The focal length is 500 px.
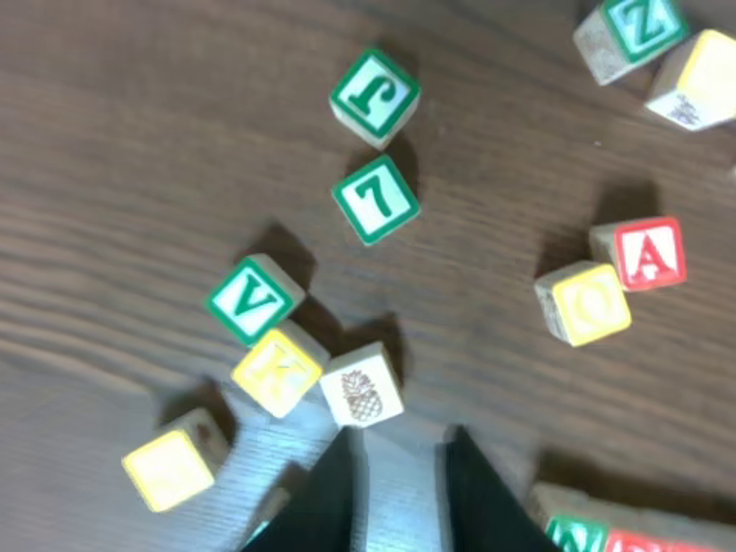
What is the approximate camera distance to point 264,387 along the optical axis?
0.744ft

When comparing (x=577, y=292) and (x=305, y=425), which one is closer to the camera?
(x=577, y=292)

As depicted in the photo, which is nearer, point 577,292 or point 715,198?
point 577,292

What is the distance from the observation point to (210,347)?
0.846 ft

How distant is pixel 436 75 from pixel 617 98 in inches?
3.60

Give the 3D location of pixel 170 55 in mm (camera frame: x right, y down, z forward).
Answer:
(-96, -108, 248)

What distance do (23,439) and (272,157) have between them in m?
0.194

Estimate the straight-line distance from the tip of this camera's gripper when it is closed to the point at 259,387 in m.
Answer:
0.143

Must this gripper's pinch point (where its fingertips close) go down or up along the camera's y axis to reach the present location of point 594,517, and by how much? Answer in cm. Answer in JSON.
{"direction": "down", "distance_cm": 8.3}

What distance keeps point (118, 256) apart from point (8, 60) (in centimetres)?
10.8

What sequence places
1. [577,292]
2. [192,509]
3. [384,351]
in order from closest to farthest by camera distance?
[577,292], [384,351], [192,509]

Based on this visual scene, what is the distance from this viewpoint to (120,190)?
0.833ft

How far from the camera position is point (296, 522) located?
0.214 feet

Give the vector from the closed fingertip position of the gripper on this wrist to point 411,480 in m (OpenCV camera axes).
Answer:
(0.019, 0.073, 0.164)

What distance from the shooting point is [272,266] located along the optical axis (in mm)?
240

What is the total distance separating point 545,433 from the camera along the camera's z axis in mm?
255

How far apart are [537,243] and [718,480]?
162 mm

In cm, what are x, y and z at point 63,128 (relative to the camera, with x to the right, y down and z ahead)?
(-15.0, -7.3, 25.3)

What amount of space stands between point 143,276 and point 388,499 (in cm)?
17.0

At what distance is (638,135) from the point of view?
24.2cm

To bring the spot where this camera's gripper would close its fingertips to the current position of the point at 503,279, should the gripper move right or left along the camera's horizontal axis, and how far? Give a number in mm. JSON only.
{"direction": "right", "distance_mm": 65}

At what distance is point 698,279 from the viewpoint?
246mm

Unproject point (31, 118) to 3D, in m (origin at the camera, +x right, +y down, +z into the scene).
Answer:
(-0.165, -0.077, 0.253)

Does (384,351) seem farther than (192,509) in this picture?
No

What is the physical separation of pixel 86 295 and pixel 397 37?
7.95 inches

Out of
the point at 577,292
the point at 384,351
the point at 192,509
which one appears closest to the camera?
the point at 577,292

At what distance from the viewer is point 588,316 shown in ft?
0.721
